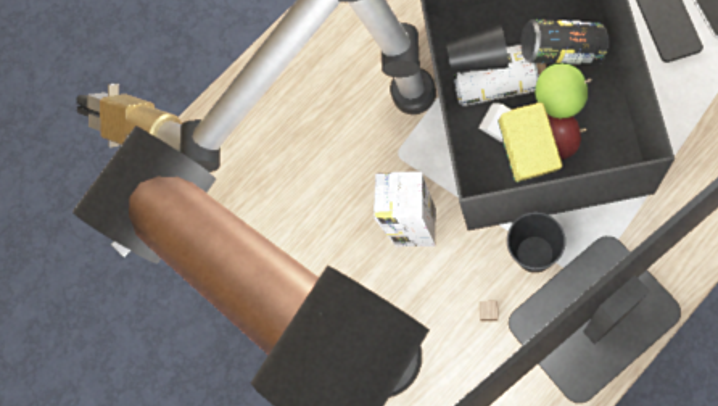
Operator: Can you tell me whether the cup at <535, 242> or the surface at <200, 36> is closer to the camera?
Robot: cup at <535, 242>
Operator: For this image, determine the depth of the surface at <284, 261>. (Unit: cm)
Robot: 62.7
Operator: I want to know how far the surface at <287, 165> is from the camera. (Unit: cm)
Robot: 130.0
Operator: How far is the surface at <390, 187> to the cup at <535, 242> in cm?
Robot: 27.3
